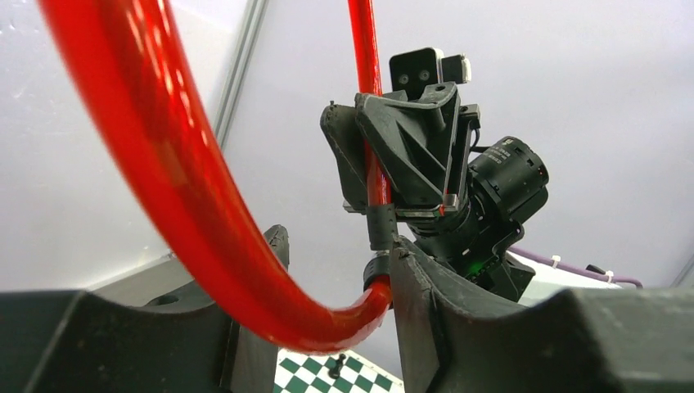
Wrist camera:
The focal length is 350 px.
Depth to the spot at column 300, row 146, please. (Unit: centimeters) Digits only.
84.9

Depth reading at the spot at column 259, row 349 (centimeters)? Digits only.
9.8

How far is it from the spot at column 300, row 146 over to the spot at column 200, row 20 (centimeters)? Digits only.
33.1

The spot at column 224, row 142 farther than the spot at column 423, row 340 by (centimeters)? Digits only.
82.4

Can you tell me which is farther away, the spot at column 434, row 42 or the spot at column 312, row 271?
spot at column 312, row 271

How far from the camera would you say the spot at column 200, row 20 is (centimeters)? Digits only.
70.7

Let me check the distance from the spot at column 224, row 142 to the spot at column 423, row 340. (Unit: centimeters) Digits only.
90.6

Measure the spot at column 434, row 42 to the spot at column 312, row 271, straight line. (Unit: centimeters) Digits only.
59.2

